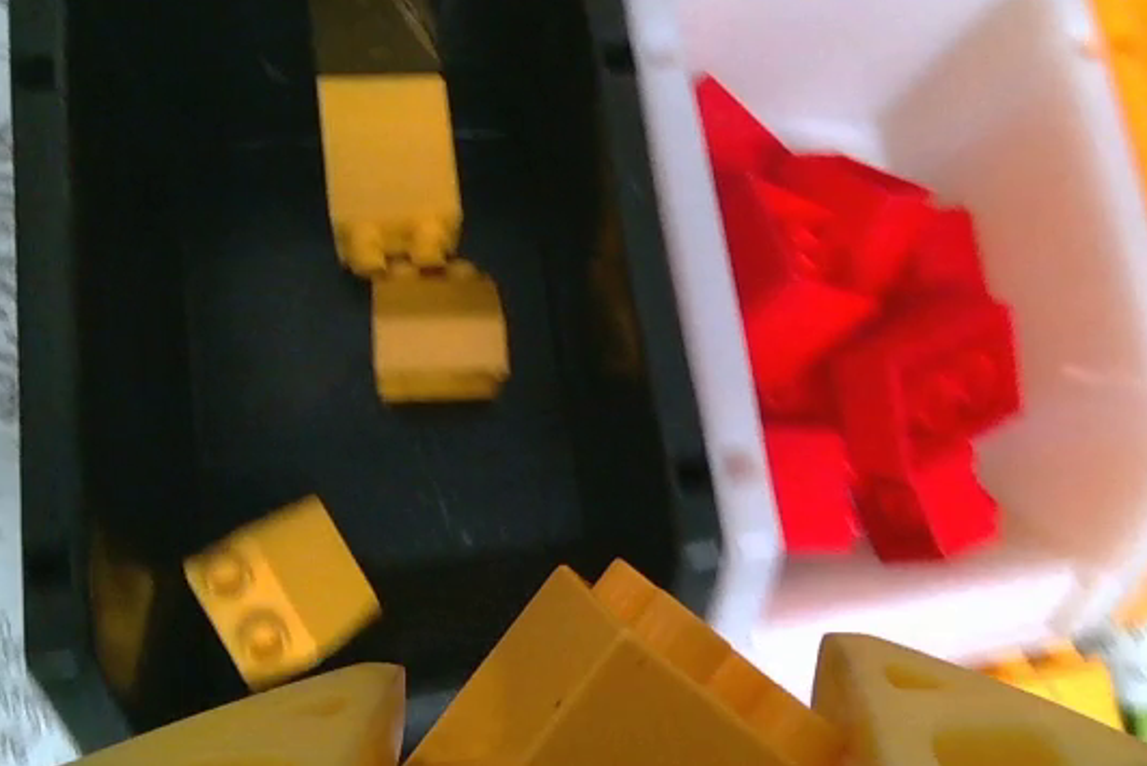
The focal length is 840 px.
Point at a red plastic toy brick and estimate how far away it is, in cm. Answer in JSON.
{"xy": [807, 462], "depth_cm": 21.3}
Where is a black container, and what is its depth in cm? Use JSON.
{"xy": [199, 383], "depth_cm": 21.8}
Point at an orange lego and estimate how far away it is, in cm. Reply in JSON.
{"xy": [281, 587], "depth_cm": 18.6}
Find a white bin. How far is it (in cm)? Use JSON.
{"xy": [928, 52], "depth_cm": 23.9}
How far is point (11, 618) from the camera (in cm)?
20.2
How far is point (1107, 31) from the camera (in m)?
0.206
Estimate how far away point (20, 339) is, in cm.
14.2
